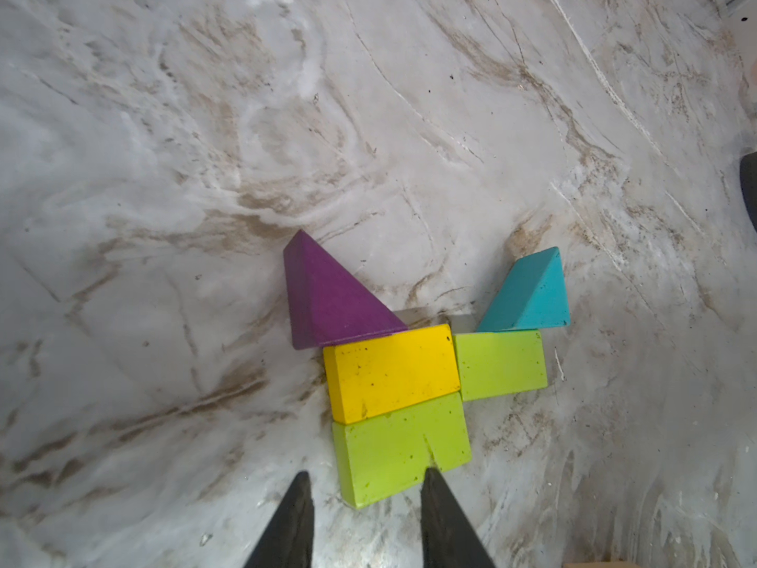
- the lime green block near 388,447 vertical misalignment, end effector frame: down: 32 mm
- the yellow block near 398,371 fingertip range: 62 mm
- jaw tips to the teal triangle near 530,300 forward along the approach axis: 93 mm
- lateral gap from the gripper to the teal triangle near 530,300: right: 82 mm
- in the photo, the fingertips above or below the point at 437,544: above
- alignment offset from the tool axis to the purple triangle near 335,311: left: 12 mm / up: 22 mm
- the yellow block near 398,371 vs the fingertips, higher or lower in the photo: higher
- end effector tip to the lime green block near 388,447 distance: 52 mm
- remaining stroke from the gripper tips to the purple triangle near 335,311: 50 mm
